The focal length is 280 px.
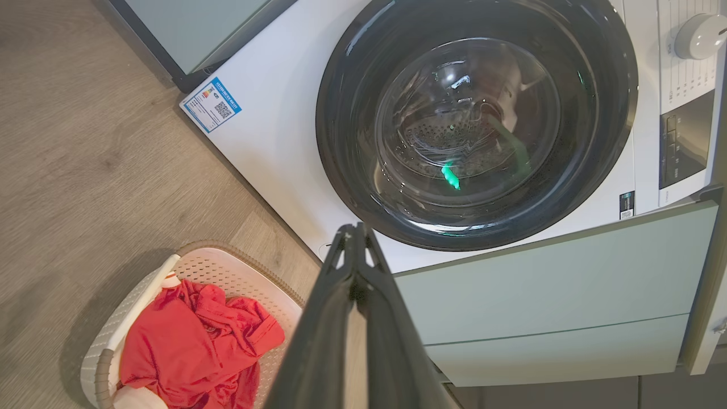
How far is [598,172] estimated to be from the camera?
44.2 cm

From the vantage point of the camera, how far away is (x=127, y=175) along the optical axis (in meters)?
0.447

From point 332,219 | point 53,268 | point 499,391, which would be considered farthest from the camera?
point 499,391

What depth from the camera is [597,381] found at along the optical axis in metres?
1.057

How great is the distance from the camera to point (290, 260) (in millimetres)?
708

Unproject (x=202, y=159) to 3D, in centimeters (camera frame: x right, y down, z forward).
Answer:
(-34.0, -9.4, 57.7)

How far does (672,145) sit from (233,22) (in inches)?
29.13

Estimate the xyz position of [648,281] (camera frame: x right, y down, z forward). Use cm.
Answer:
(67.7, 18.3, 63.5)

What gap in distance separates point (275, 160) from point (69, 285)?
36.4 centimetres

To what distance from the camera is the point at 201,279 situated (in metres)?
0.461

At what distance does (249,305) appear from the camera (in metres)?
0.482

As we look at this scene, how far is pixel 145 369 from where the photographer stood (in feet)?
1.145

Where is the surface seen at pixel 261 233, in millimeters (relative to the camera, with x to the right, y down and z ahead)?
(-240, 69, 655)

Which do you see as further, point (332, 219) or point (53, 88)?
point (332, 219)

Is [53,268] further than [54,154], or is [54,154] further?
[54,154]

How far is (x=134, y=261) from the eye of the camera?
420mm

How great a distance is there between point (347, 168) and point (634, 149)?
48.3 centimetres

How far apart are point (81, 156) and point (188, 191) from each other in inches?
6.56

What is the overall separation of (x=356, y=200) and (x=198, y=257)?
0.287 meters

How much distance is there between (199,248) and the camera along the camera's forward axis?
0.368 metres

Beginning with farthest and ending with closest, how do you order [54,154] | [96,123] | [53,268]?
[96,123] → [54,154] → [53,268]

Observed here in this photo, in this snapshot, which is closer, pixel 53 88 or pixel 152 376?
pixel 152 376

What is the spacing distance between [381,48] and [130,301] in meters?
0.437
